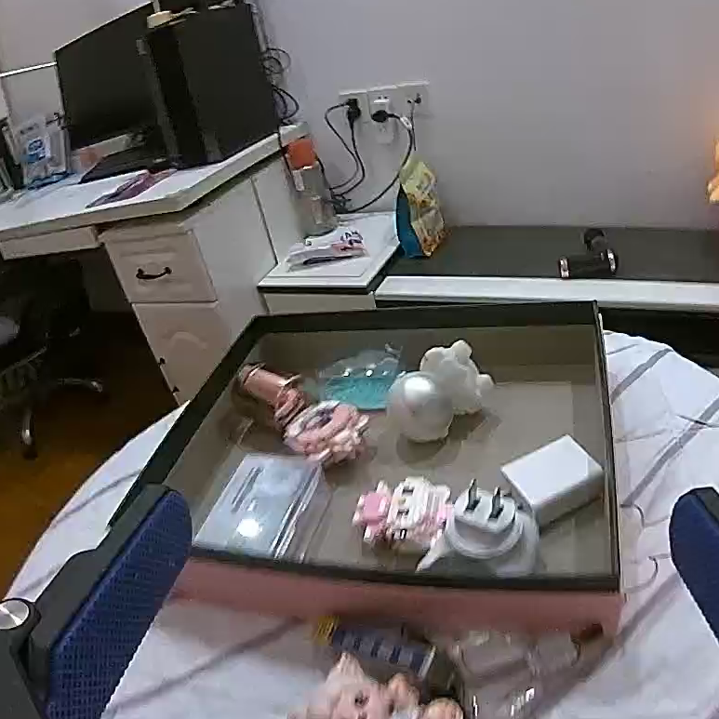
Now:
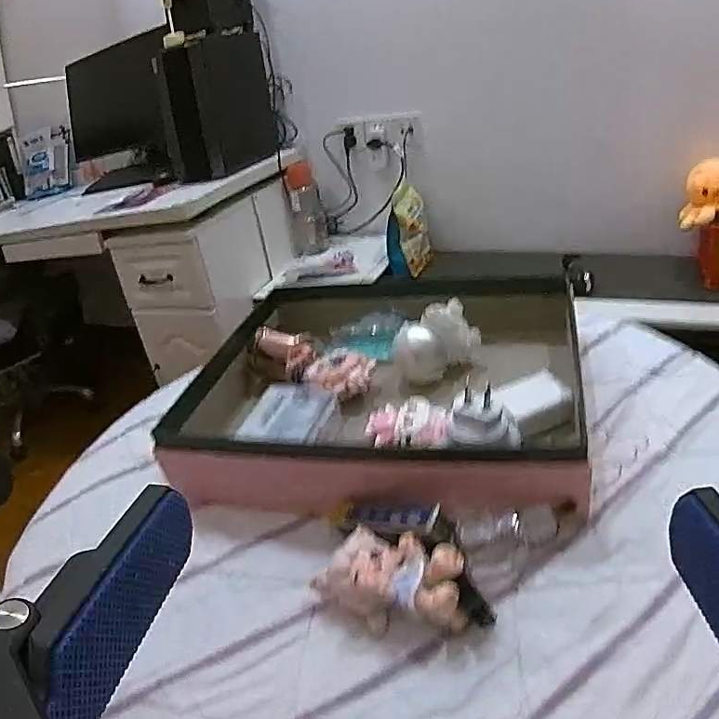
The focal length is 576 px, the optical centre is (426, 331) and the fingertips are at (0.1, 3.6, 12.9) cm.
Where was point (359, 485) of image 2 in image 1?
[345, 602]
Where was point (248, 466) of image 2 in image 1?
[221, 572]
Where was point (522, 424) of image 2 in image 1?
[540, 511]
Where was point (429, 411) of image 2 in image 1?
[428, 496]
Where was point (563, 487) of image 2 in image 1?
[587, 613]
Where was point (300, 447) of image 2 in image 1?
[275, 561]
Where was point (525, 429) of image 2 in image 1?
[543, 516]
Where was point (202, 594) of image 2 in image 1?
[175, 715]
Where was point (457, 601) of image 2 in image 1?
out of view
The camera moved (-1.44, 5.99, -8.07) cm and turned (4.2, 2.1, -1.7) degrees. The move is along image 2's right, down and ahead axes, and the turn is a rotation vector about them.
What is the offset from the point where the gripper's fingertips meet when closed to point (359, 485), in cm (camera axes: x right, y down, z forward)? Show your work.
Match in image 1: (345, 602)
Lens distortion: too large to triangulate
Depth by eye ≈ 32.8 cm
Right of the camera ≈ -4.0 cm
Down from the camera ≈ 9.1 cm
From the fingertips = (right, down, depth) − fingertips = (-4.0, 9.1, 32.8) − (0.1, 3.6, 12.9) = (-4.1, 5.5, 19.9) cm
Between the fingers? no
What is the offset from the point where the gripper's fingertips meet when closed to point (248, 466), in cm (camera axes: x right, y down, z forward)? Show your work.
Match in image 1: (221, 572)
Lens distortion: too large to triangulate
Depth by eye ≈ 33.7 cm
Right of the camera ≈ -11.0 cm
Down from the camera ≈ 8.3 cm
From the fingertips = (right, down, depth) − fingertips = (-11.0, 8.3, 33.7) − (0.1, 3.6, 12.9) = (-11.1, 4.7, 20.8) cm
Between the fingers? no
